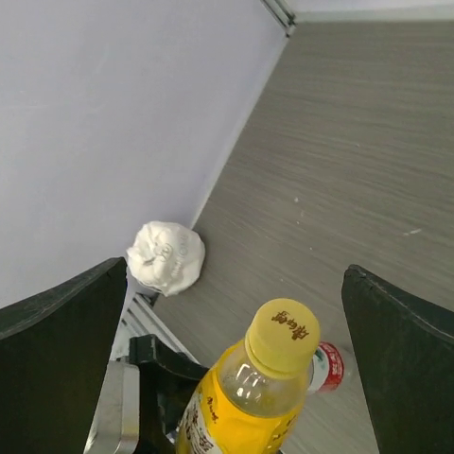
end effector tip to the yellow cap distance: 3.7 cm
the yellow-orange bottle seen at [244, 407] distance from fingertips: 7.5 cm
